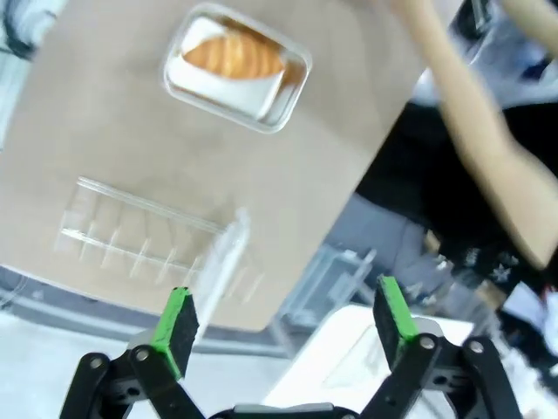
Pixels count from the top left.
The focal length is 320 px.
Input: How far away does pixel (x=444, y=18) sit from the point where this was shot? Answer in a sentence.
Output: Pixel (x=444, y=18) is at a depth of 0.515 meters.
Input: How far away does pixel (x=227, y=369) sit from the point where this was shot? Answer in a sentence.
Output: Pixel (x=227, y=369) is at a depth of 1.793 meters.
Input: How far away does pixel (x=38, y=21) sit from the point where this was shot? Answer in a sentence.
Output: Pixel (x=38, y=21) is at a depth of 0.280 meters.
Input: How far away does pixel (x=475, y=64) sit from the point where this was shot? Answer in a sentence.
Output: Pixel (x=475, y=64) is at a depth of 1.713 meters.
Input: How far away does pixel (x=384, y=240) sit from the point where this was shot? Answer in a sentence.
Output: Pixel (x=384, y=240) is at a depth of 2.114 meters.
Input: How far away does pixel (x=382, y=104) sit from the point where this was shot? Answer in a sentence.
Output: Pixel (x=382, y=104) is at a depth of 0.550 meters.
